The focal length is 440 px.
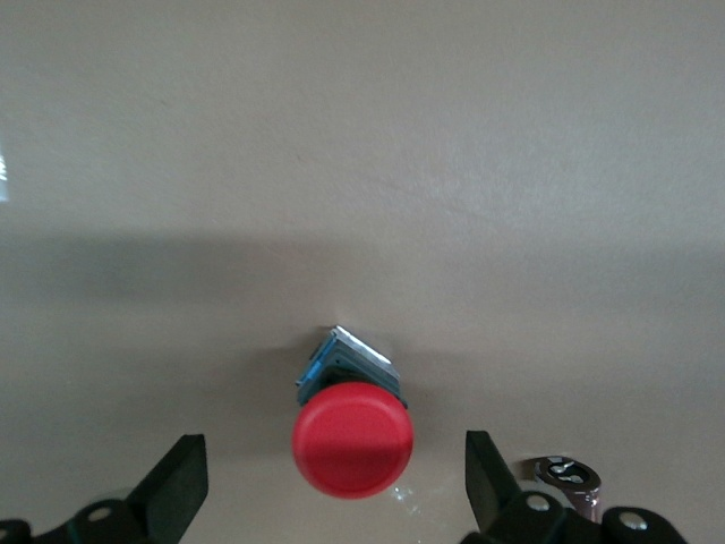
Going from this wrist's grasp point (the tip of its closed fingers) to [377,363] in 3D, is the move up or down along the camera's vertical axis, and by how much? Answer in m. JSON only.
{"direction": "up", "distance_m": 0.023}

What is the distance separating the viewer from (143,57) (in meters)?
0.186

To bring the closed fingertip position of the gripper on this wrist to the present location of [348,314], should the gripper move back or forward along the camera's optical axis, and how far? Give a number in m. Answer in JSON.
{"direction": "forward", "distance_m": 0.043}

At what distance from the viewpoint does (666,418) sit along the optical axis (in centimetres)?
22.6

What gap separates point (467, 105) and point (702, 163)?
0.392ft

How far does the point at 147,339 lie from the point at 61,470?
77 millimetres

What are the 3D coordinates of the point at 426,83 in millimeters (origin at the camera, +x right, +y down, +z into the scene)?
(27, -87, 196)

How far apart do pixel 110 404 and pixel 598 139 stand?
261mm

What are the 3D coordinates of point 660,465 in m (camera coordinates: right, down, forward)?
(0.155, 0.099, 0.229)

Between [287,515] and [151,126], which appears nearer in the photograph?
[151,126]

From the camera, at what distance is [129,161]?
19.1 centimetres

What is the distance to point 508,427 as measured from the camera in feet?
0.722

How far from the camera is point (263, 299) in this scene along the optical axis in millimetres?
203

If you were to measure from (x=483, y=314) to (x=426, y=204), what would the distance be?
60 millimetres

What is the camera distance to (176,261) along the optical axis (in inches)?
7.80

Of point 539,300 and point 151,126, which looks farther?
point 539,300

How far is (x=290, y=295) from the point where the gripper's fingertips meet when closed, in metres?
0.071

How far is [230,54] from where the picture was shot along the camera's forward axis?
7.44 inches

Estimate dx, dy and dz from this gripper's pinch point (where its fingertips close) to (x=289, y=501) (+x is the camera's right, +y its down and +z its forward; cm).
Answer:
(-2.8, 4.9, 5.2)

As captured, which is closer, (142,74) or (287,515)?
(142,74)

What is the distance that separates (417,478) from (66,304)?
0.186 m

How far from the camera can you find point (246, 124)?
7.59 inches

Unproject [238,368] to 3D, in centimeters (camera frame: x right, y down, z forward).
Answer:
(-6.0, 4.3, 20.6)

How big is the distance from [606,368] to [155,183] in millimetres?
233

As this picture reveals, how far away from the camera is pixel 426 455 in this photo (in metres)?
0.219
